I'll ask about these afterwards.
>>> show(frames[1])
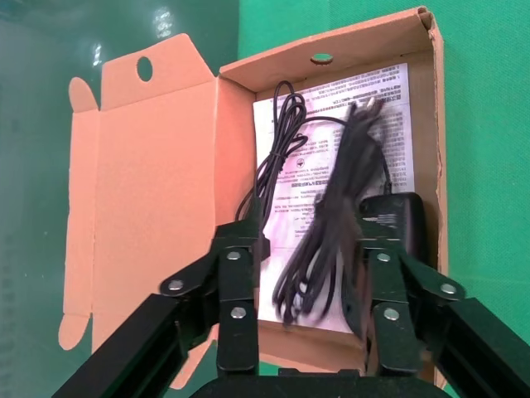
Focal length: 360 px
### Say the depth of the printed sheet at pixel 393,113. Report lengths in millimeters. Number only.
248

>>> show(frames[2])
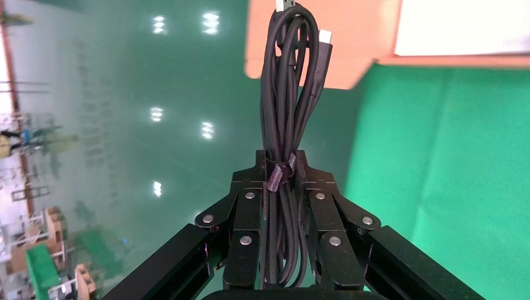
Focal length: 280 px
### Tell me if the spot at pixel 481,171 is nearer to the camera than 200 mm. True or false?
False.

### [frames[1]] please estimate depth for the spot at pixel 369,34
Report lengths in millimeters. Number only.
225

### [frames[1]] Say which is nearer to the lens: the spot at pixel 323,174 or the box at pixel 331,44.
box at pixel 331,44

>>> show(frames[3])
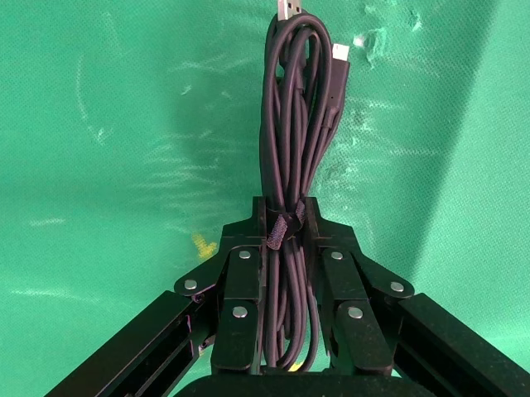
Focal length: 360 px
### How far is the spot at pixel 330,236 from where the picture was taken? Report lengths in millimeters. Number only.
132

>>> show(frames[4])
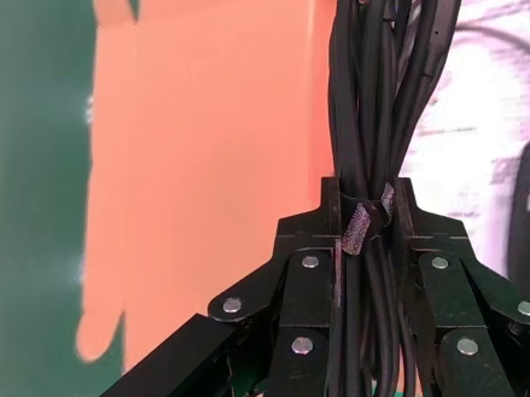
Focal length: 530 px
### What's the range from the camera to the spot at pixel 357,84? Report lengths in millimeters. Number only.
146

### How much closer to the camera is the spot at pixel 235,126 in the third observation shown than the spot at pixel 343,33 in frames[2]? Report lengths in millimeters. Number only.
252

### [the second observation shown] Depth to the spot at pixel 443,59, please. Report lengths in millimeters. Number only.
354

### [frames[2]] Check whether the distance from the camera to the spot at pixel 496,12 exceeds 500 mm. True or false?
False.

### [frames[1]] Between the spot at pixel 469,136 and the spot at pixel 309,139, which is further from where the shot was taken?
spot at pixel 309,139

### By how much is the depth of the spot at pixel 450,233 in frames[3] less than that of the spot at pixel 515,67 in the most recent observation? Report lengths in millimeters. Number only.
63

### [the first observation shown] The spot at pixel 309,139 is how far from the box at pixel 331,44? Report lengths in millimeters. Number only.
72

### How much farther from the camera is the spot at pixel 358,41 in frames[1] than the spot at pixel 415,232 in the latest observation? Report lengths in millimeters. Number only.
101

